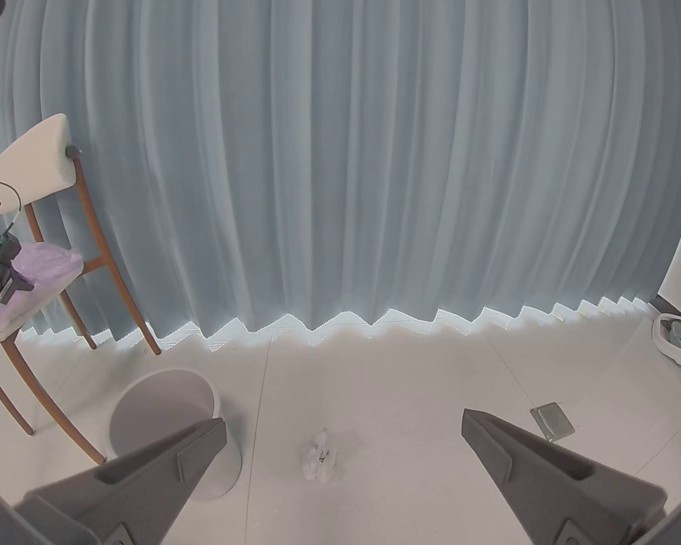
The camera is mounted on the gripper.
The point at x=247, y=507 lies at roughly 15.4 inches from the camera.
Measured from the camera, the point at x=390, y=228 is 29.2 inches away.
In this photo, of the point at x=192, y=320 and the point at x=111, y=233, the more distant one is the point at x=192, y=320.
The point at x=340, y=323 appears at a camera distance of 37.2 inches.
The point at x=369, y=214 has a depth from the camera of 29.1 inches.
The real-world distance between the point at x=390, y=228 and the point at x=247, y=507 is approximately 31.1 inches.
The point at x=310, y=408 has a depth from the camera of 24.7 inches.
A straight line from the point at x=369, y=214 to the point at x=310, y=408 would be 22.2 inches long.
